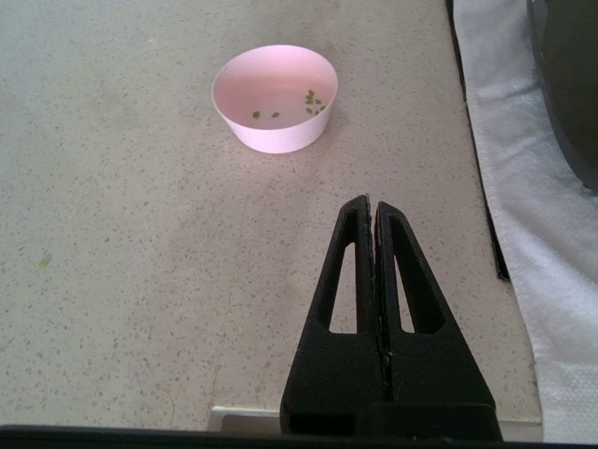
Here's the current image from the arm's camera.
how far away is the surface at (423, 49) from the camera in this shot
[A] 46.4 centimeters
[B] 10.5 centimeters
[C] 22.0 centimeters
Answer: A
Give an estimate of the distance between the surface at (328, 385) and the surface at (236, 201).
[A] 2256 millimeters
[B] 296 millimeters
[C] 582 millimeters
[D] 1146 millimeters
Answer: B
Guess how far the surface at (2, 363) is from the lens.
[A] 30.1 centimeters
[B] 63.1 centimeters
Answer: A
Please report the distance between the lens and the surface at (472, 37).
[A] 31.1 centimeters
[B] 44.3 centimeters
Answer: B
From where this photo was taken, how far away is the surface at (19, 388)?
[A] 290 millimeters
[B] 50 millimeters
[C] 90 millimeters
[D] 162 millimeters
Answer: A
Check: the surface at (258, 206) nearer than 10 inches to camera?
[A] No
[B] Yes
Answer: A
